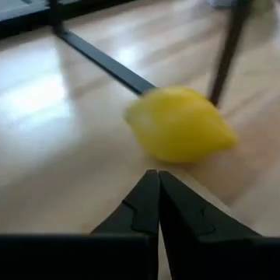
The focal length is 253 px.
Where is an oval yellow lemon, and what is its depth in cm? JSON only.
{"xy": [178, 125], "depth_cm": 12.9}
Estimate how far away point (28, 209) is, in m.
0.13
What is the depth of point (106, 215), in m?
0.13
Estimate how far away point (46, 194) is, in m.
0.14
